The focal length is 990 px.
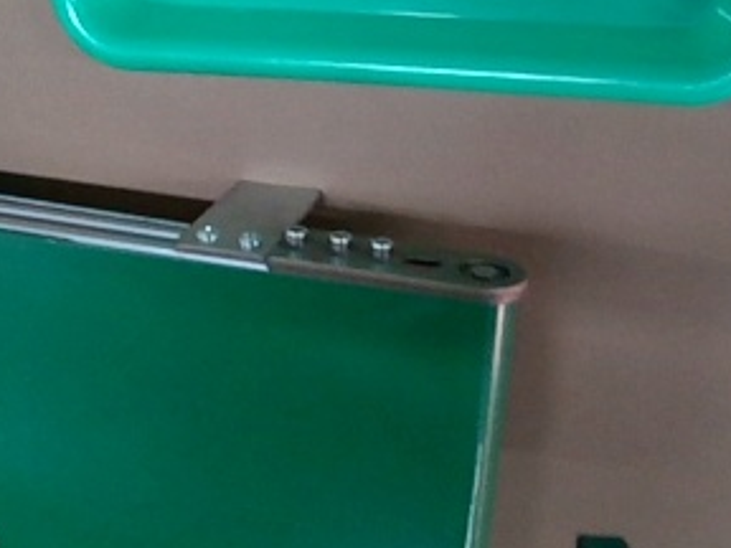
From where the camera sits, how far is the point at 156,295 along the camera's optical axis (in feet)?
1.087

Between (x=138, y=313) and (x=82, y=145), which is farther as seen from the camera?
(x=82, y=145)

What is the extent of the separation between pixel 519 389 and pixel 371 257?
4.14 inches

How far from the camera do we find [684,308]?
1.184 ft

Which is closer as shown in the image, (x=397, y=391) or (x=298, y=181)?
(x=397, y=391)

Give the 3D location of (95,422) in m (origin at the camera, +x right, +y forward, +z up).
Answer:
(-0.098, 0.361, -0.053)

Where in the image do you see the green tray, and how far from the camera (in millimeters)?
(90, 19), 349 millimeters

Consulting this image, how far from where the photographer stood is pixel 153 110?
1.255ft

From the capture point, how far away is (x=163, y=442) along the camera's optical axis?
1.171 ft

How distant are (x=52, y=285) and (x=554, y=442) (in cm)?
20.2

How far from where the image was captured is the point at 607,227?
0.355 meters

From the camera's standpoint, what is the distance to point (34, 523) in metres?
0.390

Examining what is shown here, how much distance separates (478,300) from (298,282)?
0.190ft

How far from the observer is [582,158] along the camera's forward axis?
0.348 m

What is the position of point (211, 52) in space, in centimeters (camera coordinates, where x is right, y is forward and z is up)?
(-5.4, 34.2, 7.9)

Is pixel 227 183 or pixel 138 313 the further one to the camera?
pixel 227 183

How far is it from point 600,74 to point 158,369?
0.179m

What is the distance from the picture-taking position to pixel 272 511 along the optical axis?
1.174 ft
